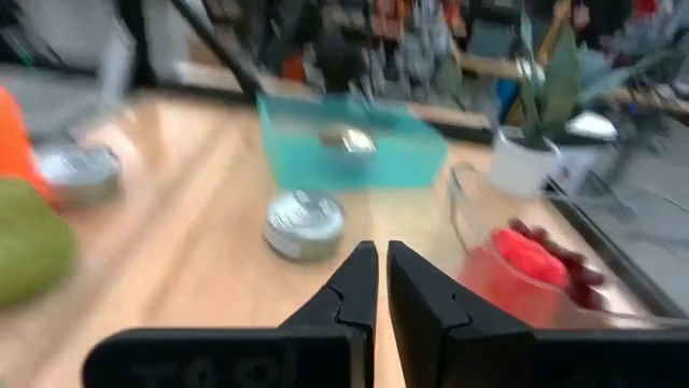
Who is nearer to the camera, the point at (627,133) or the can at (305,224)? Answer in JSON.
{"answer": "can at (305,224)"}

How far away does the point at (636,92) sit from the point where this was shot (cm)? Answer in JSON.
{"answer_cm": 209.8}

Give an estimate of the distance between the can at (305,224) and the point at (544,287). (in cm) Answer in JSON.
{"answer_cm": 21.3}

